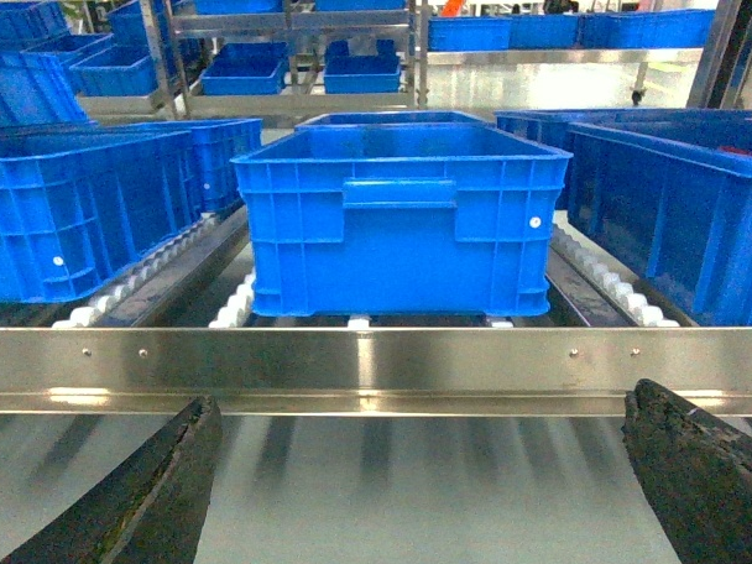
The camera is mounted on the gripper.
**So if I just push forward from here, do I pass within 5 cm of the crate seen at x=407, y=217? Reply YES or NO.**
NO

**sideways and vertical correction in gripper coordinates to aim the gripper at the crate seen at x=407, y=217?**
right 0.022 m / down 0.088 m

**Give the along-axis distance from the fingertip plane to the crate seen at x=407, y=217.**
0.366 m

